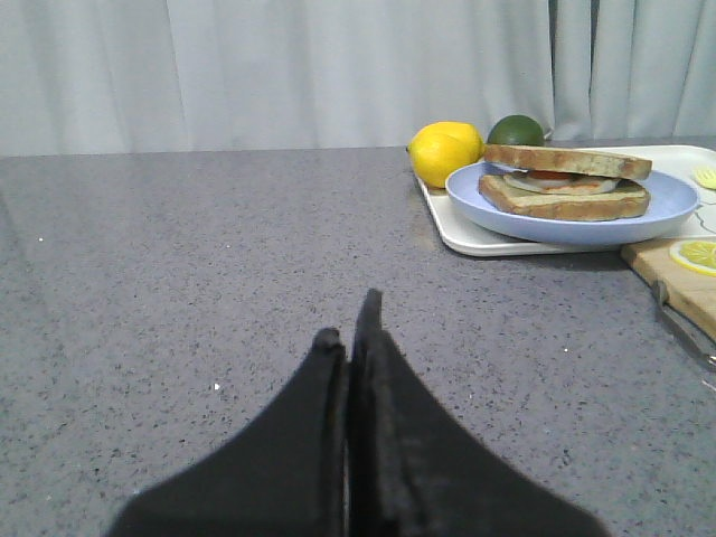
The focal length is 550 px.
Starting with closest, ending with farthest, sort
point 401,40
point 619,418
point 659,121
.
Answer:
point 619,418, point 401,40, point 659,121

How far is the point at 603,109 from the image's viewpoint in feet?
2.579

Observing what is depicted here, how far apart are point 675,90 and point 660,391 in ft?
2.001

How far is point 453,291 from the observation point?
43.5cm

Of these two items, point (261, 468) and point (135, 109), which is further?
point (135, 109)

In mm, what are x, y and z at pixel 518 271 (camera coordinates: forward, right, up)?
(461, 134, -23)

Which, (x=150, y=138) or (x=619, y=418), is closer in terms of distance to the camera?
(x=619, y=418)

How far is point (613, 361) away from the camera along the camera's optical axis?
35.1cm

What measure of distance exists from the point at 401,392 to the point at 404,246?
41.9 cm

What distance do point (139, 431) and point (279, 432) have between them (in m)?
0.269

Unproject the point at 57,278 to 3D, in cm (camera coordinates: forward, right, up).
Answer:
(47.2, -25.7, -2.9)

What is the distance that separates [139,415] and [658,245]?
1.343 ft

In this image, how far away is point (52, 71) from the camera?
0.738 metres

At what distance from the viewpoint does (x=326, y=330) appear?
11.6 cm

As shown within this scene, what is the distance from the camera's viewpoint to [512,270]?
46.3 cm

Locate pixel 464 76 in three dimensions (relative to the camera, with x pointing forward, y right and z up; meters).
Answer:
(0.766, 0.147, 0.232)

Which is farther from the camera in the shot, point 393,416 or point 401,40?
point 401,40

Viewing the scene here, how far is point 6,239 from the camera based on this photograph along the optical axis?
1.786ft

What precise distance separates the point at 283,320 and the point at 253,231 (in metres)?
0.166

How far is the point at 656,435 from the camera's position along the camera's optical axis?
29.5cm

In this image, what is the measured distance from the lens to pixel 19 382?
0.348 meters

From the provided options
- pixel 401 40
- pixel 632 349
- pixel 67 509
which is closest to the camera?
pixel 67 509

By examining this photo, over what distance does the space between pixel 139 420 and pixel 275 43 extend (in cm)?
55.5
